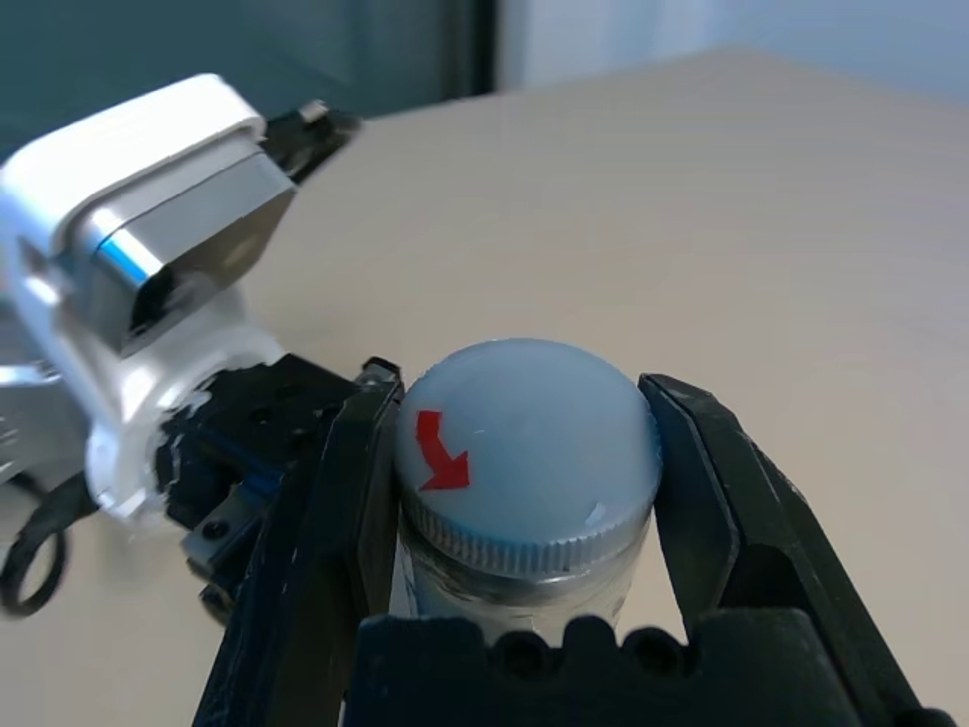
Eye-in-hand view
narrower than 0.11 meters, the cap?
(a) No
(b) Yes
(b) Yes
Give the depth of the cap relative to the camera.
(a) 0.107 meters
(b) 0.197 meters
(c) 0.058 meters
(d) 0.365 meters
(a) 0.107 meters
